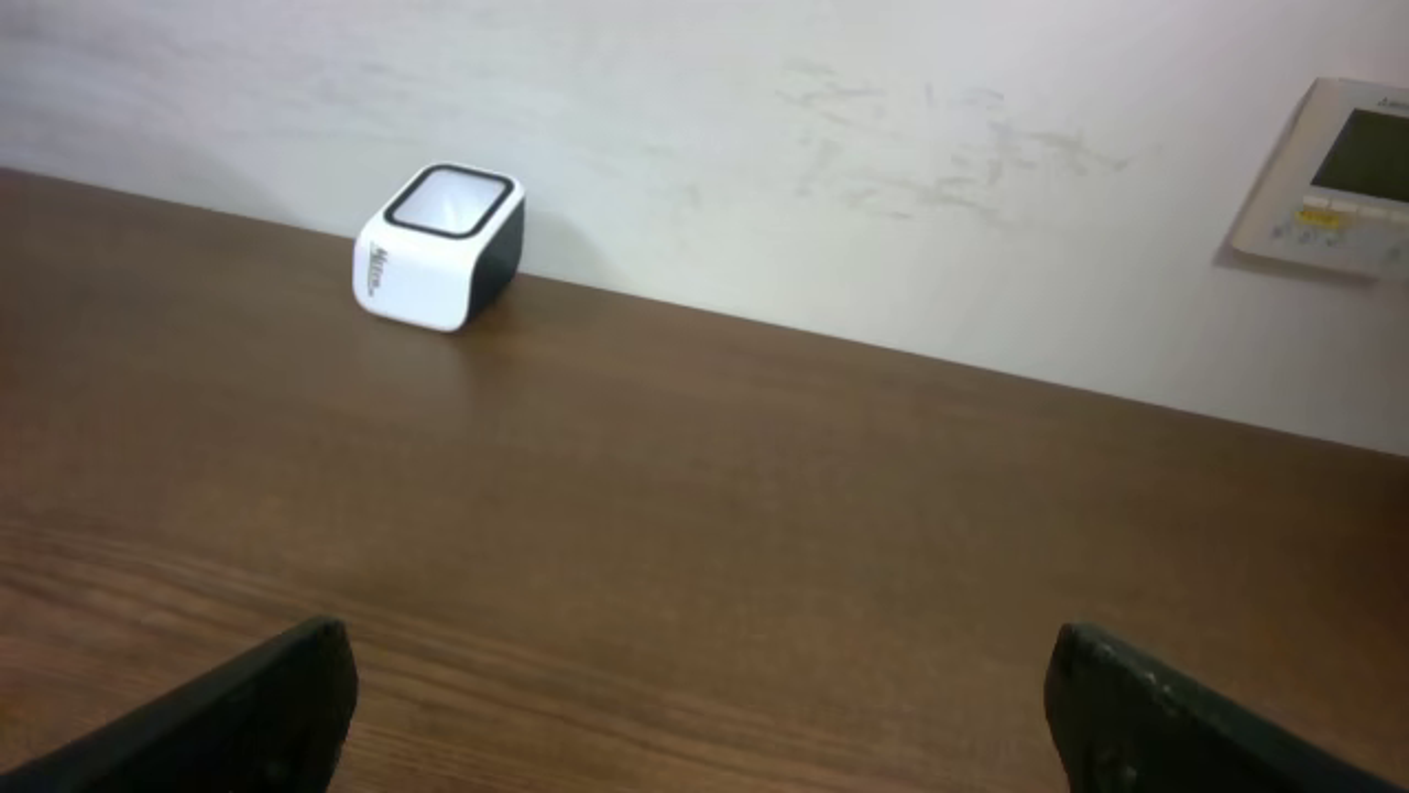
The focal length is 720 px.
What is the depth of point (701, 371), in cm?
52.8
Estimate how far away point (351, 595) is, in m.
0.30
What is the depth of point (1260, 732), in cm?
6.4
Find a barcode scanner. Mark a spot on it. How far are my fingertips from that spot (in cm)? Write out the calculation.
Where the fingertips would meet: at (696, 656), depth ≈ 9.5 cm
Barcode scanner: at (441, 250), depth ≈ 49.5 cm
Forward = object depth − fingertip depth = 49.5 − 9.5 = 40.0 cm
Right of the fingertips ≈ -17.8 cm
Down from the fingertips ≈ -13.5 cm
Straight-line distance = √(forward² + right² + down²) = √(40.0² + (-17.8)² + (-13.5)²) = 45.8 cm
